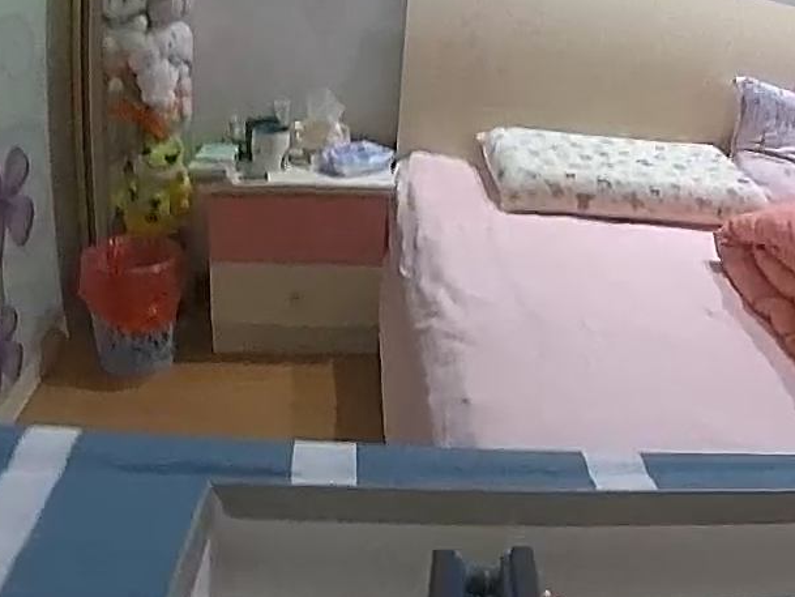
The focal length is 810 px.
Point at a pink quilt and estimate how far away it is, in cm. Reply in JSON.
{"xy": [522, 331], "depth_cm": 121.5}
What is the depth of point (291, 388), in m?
1.841
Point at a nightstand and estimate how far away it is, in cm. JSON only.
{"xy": [298, 247], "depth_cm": 184.5}
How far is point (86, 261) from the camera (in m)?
1.747
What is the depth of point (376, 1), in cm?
192.6
